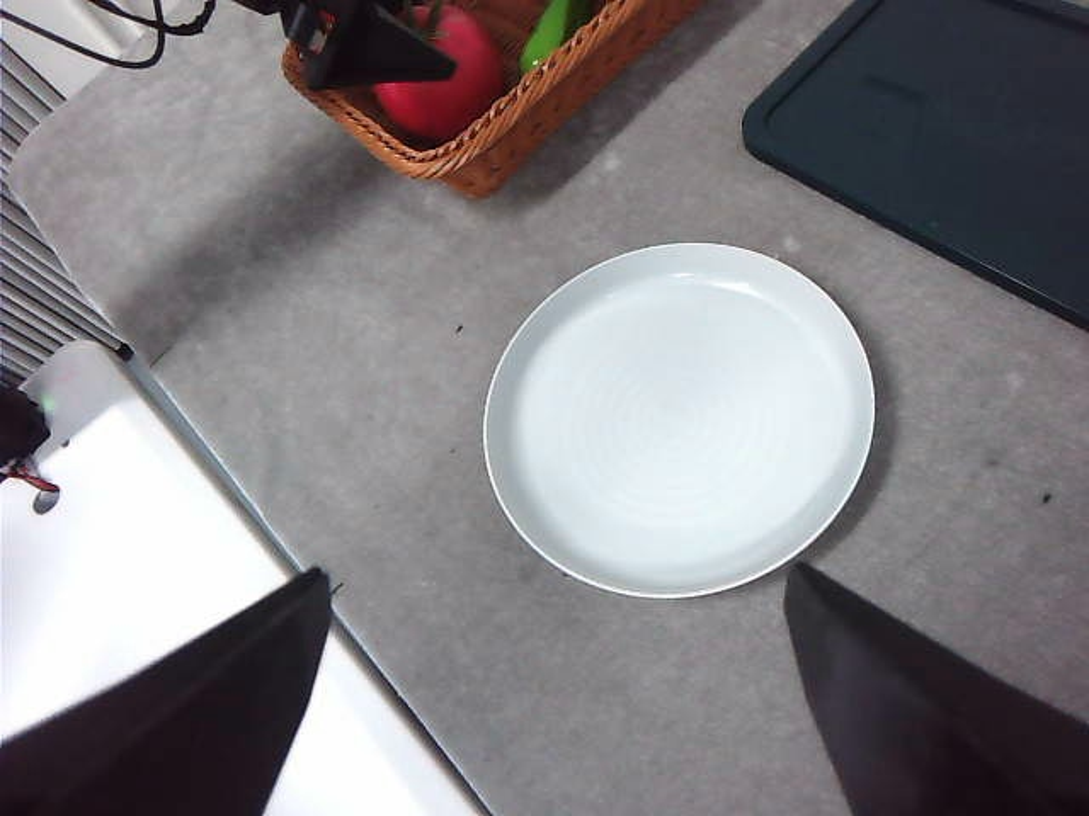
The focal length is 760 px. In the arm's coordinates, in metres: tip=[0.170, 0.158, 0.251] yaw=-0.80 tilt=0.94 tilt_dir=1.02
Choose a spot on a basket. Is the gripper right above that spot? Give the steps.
Basket: at (509, 128)
Where the gripper would land: (736, 751)
Offset right in the picture ≈ -0.081 m
Offset up in the picture ≈ 0.310 m
Picture right, in the arm's axes = (cos(yaw), sin(yaw)) = (cos(-0.80), sin(-0.80)) = (0.697, -0.717)
Picture up, in the arm's axes = (-sin(yaw), cos(yaw)) = (0.717, 0.697)
Move = offset right · picture right + offset up · picture up = -0.081 · (0.697, -0.717) + 0.310 · (0.717, 0.697) = (0.166, 0.274) m
Target = tip + move = (0.170, 0.158) + (0.166, 0.274) = (0.336, 0.432) m
Distance to move = √(0.166² + 0.274²) = 0.320 m
Lined up (within 0.02 m)? 0.320 ≥ 0.02, so no
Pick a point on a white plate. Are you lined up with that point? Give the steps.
White plate: at (681, 419)
Where the gripper would land: (736, 751)
Offset right in the picture ≈ -0.009 m
Offset up in the picture ≈ 0.148 m
Picture right, in the arm's axes = (cos(yaw), sin(yaw)) = (cos(-0.80), sin(-0.80)) = (0.697, -0.717)
Picture up, in the arm's axes = (-sin(yaw), cos(yaw)) = (0.717, 0.697)
Move = offset right · picture right + offset up · picture up = -0.009 · (0.697, -0.717) + 0.148 · (0.717, 0.697) = (0.100, 0.110) m
Target = tip + move = (0.170, 0.158) + (0.100, 0.110) = (0.270, 0.268) m
Distance to move = √(0.100² + 0.110²) = 0.149 m
Lined up (within 0.02 m)? 0.149 ≥ 0.02, so no
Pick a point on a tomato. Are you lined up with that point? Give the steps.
Tomato: at (444, 87)
Where the gripper would land: (736, 751)
Offset right in the picture ≈ -0.120 m
Offset up in the picture ≈ 0.350 m
Picture right, in the arm's axes = (cos(yaw), sin(yaw)) = (cos(-0.80), sin(-0.80)) = (0.697, -0.717)
Picture up, in the arm's axes = (-sin(yaw), cos(yaw)) = (0.717, 0.697)
Move = offset right · picture right + offset up · picture up = -0.120 · (0.697, -0.717) + 0.350 · (0.717, 0.697) = (0.167, 0.330) m
Target = tip + move = (0.170, 0.158) + (0.167, 0.330) = (0.337, 0.488) m
Distance to move = √(0.167² + 0.330²) = 0.370 m
Lined up (within 0.02 m)? 0.370 ≥ 0.02, so no
